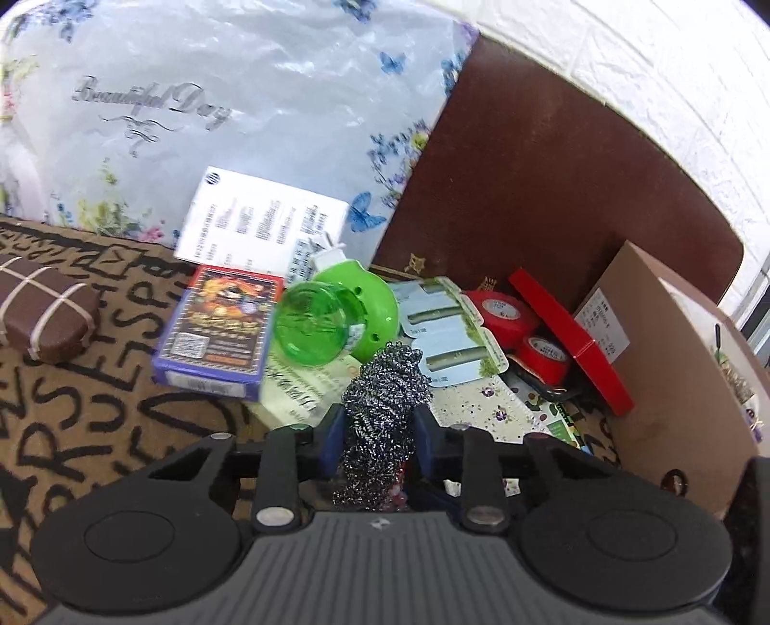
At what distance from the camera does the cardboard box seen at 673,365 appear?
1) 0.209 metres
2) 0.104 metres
1) 0.209 metres
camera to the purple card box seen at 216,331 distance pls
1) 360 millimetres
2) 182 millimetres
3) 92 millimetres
2) 182 millimetres
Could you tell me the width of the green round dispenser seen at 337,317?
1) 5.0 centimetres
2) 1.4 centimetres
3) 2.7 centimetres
1) 5.0 centimetres
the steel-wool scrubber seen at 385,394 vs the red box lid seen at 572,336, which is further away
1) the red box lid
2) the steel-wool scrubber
1) the red box lid
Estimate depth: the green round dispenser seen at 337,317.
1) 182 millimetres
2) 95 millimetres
1) 182 millimetres
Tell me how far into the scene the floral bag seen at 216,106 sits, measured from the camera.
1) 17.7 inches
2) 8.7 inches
2) 8.7 inches
